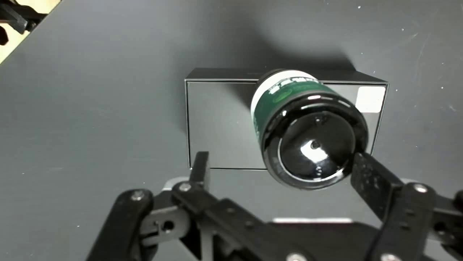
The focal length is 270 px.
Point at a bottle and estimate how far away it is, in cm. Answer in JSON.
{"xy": [311, 129], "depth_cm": 14.9}
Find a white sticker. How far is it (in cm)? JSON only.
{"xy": [370, 94], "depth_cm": 26.0}
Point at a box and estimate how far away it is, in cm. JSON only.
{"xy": [219, 88], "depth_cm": 25.8}
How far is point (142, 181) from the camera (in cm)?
38.9
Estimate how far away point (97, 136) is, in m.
0.362
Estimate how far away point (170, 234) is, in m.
0.114
